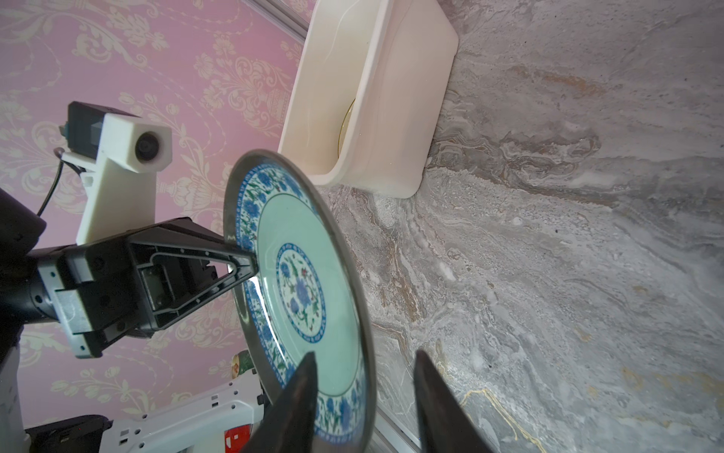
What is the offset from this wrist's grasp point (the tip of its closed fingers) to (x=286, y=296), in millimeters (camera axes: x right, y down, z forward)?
(-52, -4, 77)

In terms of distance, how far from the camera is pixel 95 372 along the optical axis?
53.6 centimetres

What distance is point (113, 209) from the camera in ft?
0.58

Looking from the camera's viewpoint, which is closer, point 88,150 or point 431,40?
point 88,150

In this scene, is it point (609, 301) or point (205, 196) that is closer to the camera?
point (609, 301)

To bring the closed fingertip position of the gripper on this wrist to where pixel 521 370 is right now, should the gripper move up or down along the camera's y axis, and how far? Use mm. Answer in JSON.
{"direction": "down", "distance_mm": 107}

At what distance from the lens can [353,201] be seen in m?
0.57

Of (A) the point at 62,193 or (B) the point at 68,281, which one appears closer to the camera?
(B) the point at 68,281

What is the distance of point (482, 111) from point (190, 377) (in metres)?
0.86

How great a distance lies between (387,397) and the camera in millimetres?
418

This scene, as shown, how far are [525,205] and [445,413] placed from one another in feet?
1.03

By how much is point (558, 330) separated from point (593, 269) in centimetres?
6.9

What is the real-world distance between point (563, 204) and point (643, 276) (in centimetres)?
9.0

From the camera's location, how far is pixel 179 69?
0.56m

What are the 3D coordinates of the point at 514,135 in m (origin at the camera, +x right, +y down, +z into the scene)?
(0.204, -0.108, 0.339)

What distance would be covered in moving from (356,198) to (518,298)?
0.36 m

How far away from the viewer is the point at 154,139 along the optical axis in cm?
18.2

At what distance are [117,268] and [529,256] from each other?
0.38m

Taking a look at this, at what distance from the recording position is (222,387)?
418 mm

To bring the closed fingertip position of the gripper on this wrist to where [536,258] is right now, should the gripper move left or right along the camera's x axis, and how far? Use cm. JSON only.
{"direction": "right", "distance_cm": 20.3}

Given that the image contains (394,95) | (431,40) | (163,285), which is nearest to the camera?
(163,285)

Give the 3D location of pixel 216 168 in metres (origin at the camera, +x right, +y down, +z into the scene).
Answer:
(-0.364, -0.126, 0.635)

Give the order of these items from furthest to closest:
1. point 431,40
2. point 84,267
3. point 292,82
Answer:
point 292,82
point 431,40
point 84,267

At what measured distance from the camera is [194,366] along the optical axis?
2.161ft

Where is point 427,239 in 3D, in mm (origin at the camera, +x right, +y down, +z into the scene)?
(107, 26, 413)

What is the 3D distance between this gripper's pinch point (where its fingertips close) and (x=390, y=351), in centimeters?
37.1

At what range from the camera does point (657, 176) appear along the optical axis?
0.24 metres
